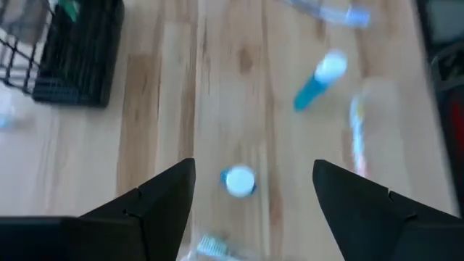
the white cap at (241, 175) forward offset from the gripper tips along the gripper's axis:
6.6 cm
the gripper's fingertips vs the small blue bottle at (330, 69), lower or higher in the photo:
lower
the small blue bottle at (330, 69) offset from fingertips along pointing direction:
12.4 cm
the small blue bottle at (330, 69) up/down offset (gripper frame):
up by 3.7 cm
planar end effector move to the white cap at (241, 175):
left by 0.5 cm / down by 3.9 cm
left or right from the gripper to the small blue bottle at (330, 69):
right
